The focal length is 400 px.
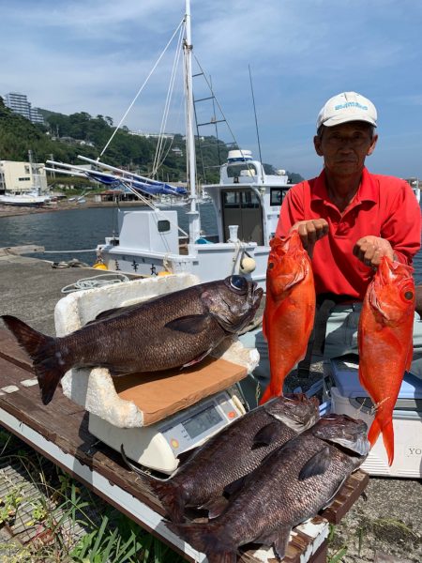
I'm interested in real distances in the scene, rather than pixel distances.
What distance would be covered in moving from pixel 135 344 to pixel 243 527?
3.19 ft

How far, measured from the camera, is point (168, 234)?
46.1 feet

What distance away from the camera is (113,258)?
14.7 meters

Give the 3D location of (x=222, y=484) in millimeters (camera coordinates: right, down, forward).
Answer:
(51, 890, 1767)

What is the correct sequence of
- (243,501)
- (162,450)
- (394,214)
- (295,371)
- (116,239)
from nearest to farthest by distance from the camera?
(243,501) < (162,450) < (394,214) < (295,371) < (116,239)

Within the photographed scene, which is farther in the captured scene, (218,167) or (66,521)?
(218,167)

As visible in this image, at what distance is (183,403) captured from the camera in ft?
6.45

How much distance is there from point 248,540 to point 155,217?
504 inches

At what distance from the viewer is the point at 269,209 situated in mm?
14633

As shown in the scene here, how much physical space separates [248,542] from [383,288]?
1.35m

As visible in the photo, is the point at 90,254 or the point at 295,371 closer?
the point at 295,371

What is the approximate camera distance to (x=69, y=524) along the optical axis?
258cm

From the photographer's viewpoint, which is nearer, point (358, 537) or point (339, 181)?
point (358, 537)

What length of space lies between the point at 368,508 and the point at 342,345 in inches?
45.6

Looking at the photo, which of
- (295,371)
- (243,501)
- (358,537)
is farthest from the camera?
(295,371)

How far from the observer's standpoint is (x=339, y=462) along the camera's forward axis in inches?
72.3

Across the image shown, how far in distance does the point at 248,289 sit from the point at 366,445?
103 cm

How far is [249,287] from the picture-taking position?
2.44 meters

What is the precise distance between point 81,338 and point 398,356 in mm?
1664

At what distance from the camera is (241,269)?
12.9 metres

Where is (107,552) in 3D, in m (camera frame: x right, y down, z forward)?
(-0.56, 1.47, 2.20)

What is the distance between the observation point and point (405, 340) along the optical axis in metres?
2.17

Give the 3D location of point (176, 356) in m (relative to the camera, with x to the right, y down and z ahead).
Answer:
(-0.19, 0.41, 2.20)
